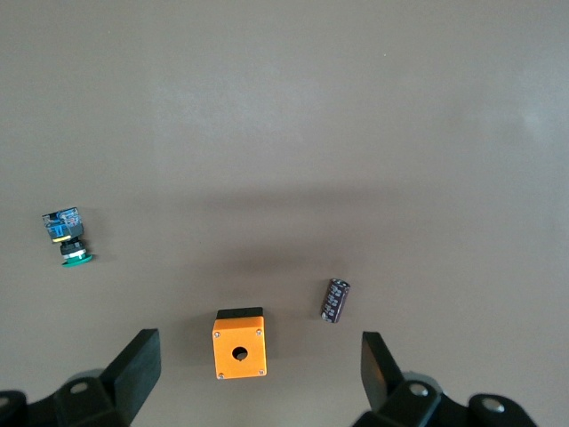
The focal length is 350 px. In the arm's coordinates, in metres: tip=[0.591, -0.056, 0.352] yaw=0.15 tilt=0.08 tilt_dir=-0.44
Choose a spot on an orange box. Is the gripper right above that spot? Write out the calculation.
Orange box: pixel (237, 335)
Going straight down, the gripper lands at: (260, 216)
Error right in the picture ≈ -0.037 m
Error up in the picture ≈ -0.161 m
Picture right, in the arm's axes = (cos(yaw), sin(yaw)) = (cos(0.15), sin(0.15)) = (0.989, 0.149)
Picture up, in the arm's axes = (-sin(yaw), cos(yaw)) = (-0.149, 0.989)
Move = error right * picture right + error up * picture up = -0.037 * (0.989, 0.149) + (-0.161) * (-0.149, 0.989) = (-0.013, -0.165) m
Target = tip + move = (0.591, -0.056) + (-0.013, -0.165) = (0.578, -0.221) m
Length of the move = sqrt((-0.013)^2 + (-0.165)^2) = 0.166 m
Lined up (within 0.02 m)? 0.166 >= 0.02, so no
